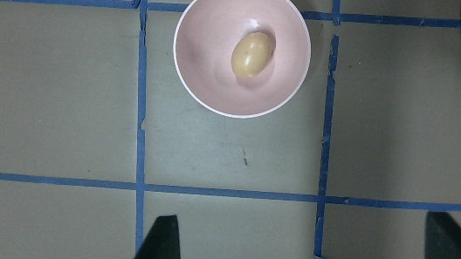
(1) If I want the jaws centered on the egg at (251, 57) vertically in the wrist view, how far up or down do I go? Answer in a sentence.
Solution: In the wrist view, the vertical jog that puts the tool tip in line with the egg at (251, 57) is 0.049 m up.
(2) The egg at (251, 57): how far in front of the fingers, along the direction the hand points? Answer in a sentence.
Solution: The egg at (251, 57) lies ahead of the gripper tips, along the gripper axis, by 0.310 m.
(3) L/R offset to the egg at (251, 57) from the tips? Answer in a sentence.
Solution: In the left-right direction, the egg at (251, 57) is displaced from the claw by 0.034 m left.
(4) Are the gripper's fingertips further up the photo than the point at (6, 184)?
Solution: No.
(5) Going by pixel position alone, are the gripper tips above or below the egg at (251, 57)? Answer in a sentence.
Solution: In the picture, the gripper tips are below the egg at (251, 57).
